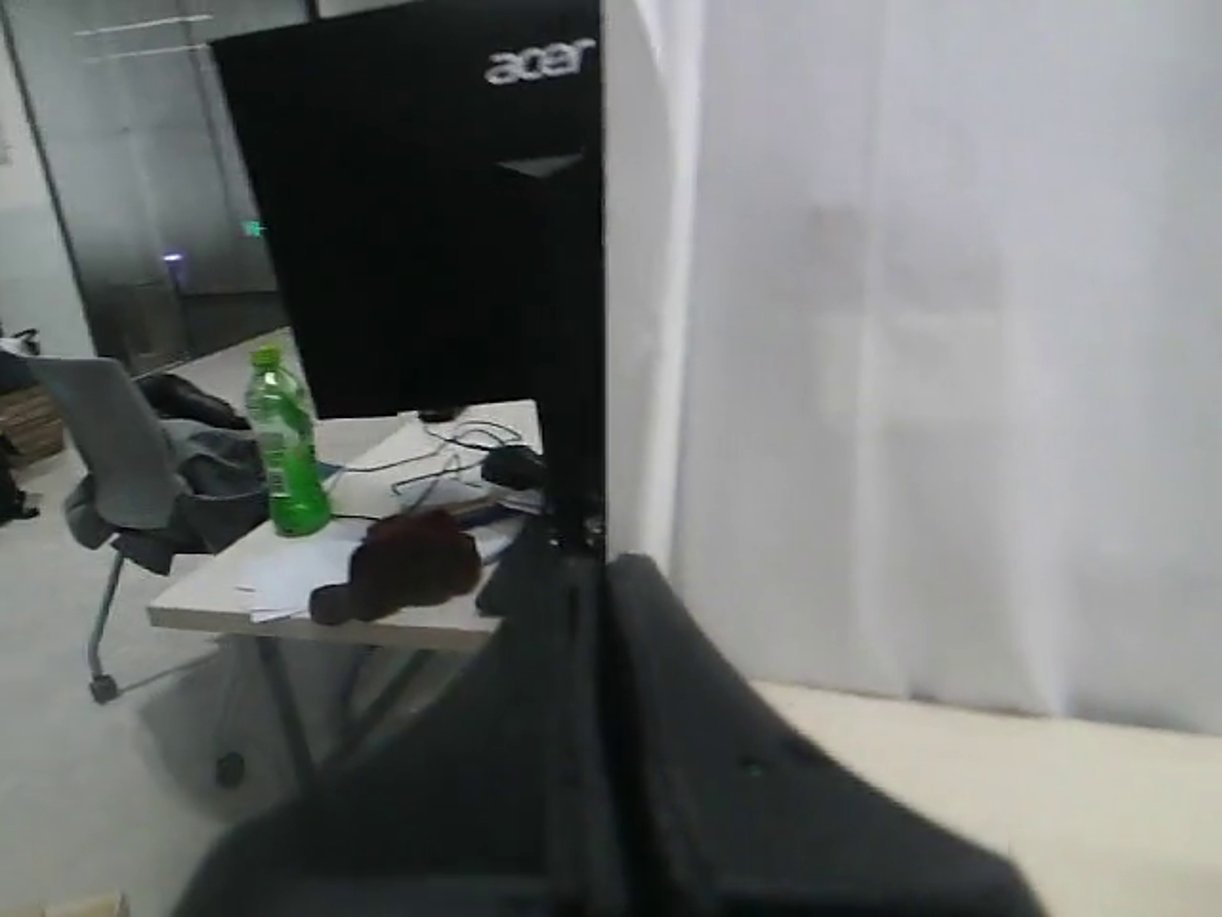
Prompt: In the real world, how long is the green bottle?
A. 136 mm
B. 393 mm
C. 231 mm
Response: C. 231 mm

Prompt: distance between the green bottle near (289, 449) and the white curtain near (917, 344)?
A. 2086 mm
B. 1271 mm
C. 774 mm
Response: C. 774 mm

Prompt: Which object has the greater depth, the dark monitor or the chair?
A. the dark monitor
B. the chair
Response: B. the chair

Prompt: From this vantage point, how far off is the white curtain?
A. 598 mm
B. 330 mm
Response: A. 598 mm

